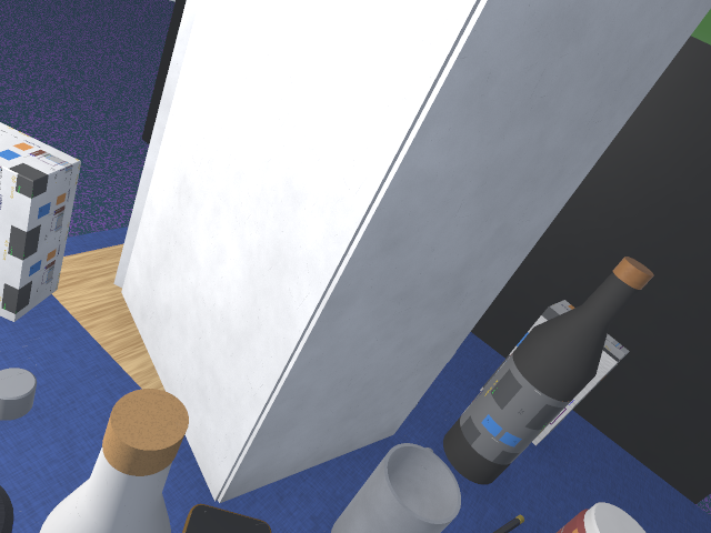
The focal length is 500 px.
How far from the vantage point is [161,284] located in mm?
493

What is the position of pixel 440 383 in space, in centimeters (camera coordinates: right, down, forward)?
(12.0, 16.6, 70.3)

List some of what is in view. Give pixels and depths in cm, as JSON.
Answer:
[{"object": "bottle", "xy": [539, 380], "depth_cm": 50.5}, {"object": "mug", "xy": [412, 486], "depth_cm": 44.9}]

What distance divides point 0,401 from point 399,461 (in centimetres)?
32.8

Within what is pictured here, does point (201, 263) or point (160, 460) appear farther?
point (201, 263)

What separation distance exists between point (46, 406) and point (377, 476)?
290mm

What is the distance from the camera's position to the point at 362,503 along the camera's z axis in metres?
0.408

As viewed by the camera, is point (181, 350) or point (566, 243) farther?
point (566, 243)

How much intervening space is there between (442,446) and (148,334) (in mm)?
364

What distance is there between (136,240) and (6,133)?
151 millimetres

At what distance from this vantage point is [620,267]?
47.0 centimetres

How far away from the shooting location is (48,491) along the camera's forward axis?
37.6 cm

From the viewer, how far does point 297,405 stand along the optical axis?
15.31 inches

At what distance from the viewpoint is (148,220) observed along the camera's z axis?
0.512m

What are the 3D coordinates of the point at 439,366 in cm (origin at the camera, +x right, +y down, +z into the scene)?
(8.8, 10.5, 51.9)

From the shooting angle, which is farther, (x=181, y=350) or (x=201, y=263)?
(x=181, y=350)

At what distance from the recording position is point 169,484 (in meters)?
0.421

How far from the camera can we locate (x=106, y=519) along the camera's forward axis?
21.0cm
